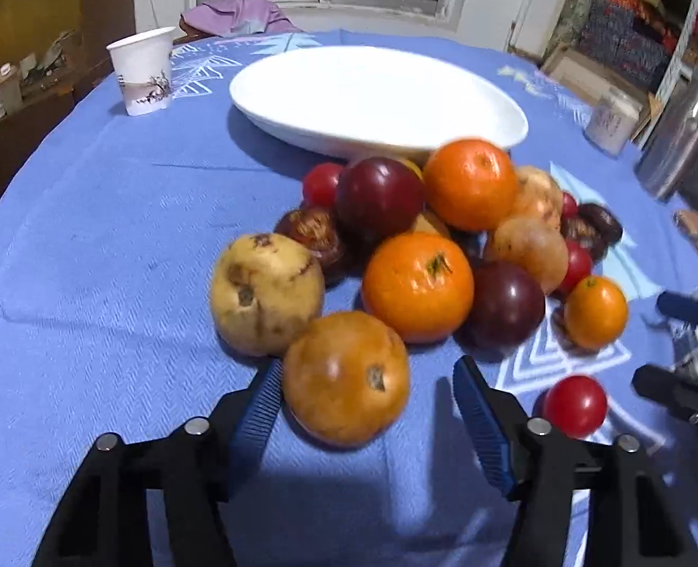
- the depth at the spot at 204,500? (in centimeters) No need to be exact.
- About 5 cm.
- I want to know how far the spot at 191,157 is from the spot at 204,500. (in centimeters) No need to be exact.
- About 22 cm.
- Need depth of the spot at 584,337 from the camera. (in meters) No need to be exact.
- About 0.13 m.
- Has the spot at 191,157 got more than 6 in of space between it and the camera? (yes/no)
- Yes.
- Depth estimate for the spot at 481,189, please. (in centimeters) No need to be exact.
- About 13 cm.
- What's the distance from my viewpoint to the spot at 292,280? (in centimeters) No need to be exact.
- About 11 cm.
